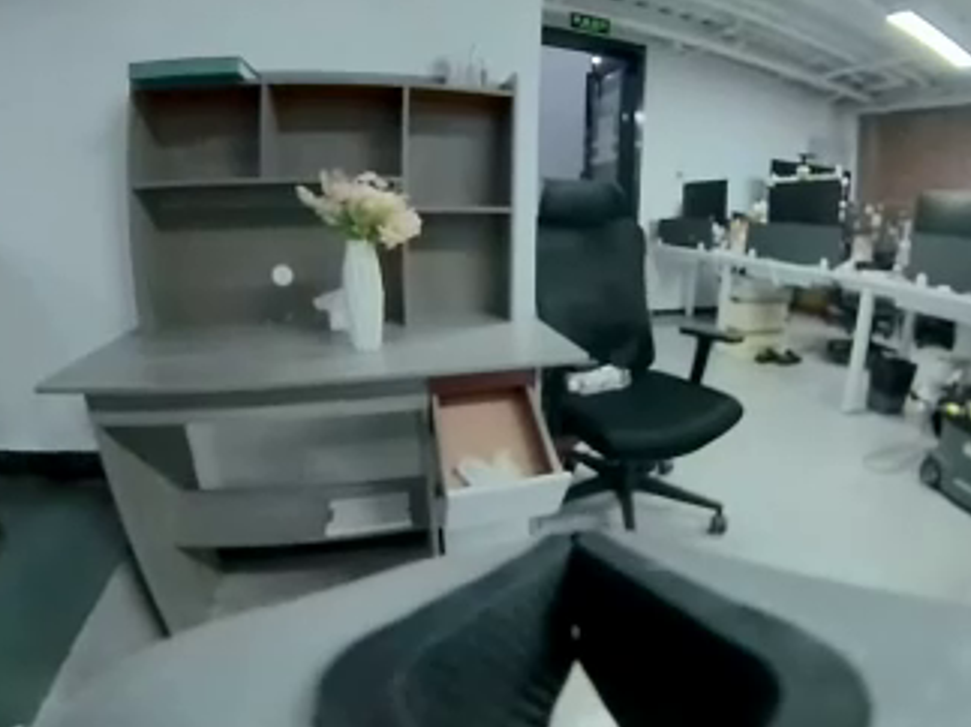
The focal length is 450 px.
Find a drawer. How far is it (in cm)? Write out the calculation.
Location: (488, 422)
Opposite edges: (438, 461), (555, 452)
Size in the image = √((555 − 438)² + (461 − 452)²) = 117 px
True size ≈ 20.8 cm
Distance = focal length × true size / size in the image = 450 × 20.8 / 117 = 80.0 cm
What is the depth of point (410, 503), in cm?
103.4
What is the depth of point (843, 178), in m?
2.173
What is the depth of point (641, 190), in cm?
379.7
